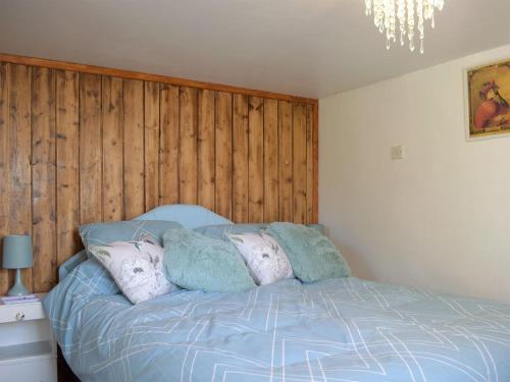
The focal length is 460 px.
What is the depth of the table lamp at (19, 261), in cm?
258.8
